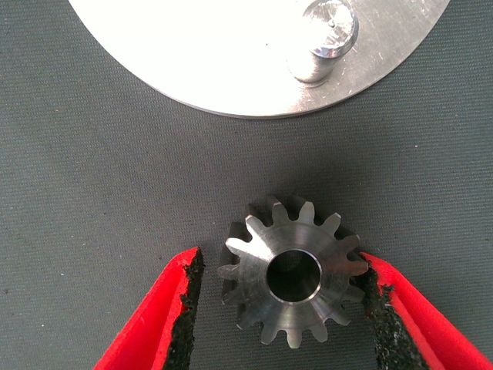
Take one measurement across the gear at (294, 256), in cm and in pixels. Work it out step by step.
Actual size ≈ 3.5 cm
Endpoints: (283, 330), (303, 203)
Size in pixels = sqrt((303 - 283)^2 + (330 - 203)^2) = 129 px
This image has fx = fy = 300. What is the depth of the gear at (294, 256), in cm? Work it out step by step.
Distance from the camera = focal length * actual size / size in pixels = 300 * 3.5 / 129 = 8.1 cm
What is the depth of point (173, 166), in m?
0.104
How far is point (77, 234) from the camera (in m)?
0.104
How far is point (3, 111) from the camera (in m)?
0.101
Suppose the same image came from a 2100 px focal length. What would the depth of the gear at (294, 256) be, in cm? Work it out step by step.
Distance from the camera = focal length * actual size / size in pixels = 2100 * 3.5 / 129 = 57.0 cm
